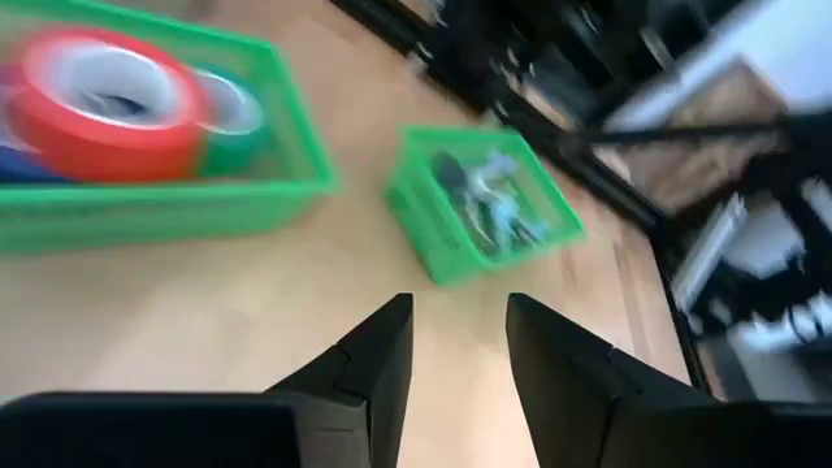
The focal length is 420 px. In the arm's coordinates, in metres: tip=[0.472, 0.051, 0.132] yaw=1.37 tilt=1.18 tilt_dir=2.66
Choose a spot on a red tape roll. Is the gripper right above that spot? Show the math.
Red tape roll: at (105, 105)
Where the gripper would land: (276, 448)
Error right in the picture ≈ -0.115 m
Error up in the picture ≈ 0.082 m
Picture right, in the arm's axes = (cos(yaw), sin(yaw)) = (cos(1.37), sin(1.37)) = (0.199, 0.980)
Picture up, in the arm's axes = (-sin(yaw), cos(yaw)) = (-0.980, 0.199)
Move = error right * picture right + error up * picture up = -0.115 * (0.199, 0.980) + 0.082 * (-0.980, 0.199) = (-0.103, -0.096) m
Goal = tip + move = (0.472, 0.051) + (-0.103, -0.096) = (0.369, -0.045) m
Distance to move = sqrt((-0.103)^2 + (-0.096)^2) = 0.141 m
Lined up (within 0.02 m)? 0.141 >= 0.02, so no
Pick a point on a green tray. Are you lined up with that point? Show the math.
Green tray: at (293, 195)
Where the gripper would land: (276, 448)
Error right in the picture ≈ -0.036 m (measured parallel to the ground, though from here the point appears right of the landing spot)
Error up in the picture ≈ 0.100 m
Picture right, in the arm's axes = (cos(yaw), sin(yaw)) = (cos(1.37), sin(1.37)) = (0.199, 0.980)
Picture up, in the arm's axes = (-sin(yaw), cos(yaw)) = (-0.980, 0.199)
Move = error right * picture right + error up * picture up = -0.036 * (0.199, 0.980) + 0.100 * (-0.980, 0.199) = (-0.105, -0.015) m
Goal = tip + move = (0.472, 0.051) + (-0.105, -0.015) = (0.367, 0.036) m
Distance to move = sqrt((-0.105)^2 + (-0.015)^2) = 0.106 m
Lined up (within 0.02 m)? 0.106 >= 0.02, so no
